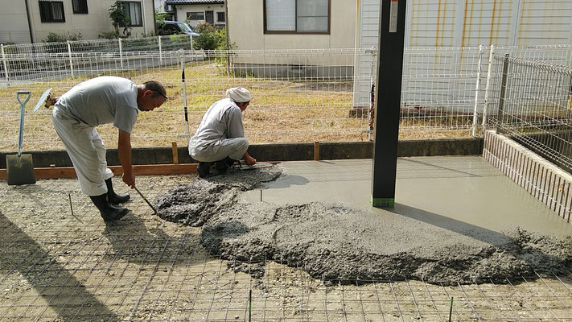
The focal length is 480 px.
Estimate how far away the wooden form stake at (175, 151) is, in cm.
565.0
